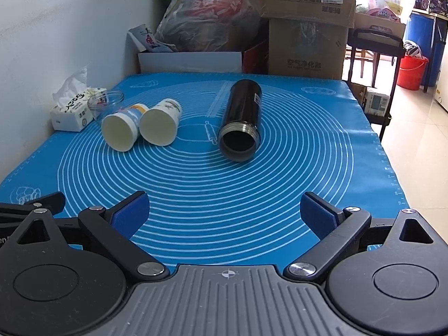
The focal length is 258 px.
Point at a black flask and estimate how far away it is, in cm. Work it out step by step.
Location: (241, 117)
Opposite edges: (223, 119), (259, 120)
Apparent size = √((259 − 223)² + (120 − 119)²) = 36 px
Actual size ≈ 5.5 cm
Depth = focal length × actual size ÷ apparent size = 258 × 5.5 ÷ 36 = 39.4 cm
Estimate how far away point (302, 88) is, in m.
0.630
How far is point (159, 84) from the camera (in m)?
0.687
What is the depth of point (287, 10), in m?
0.593
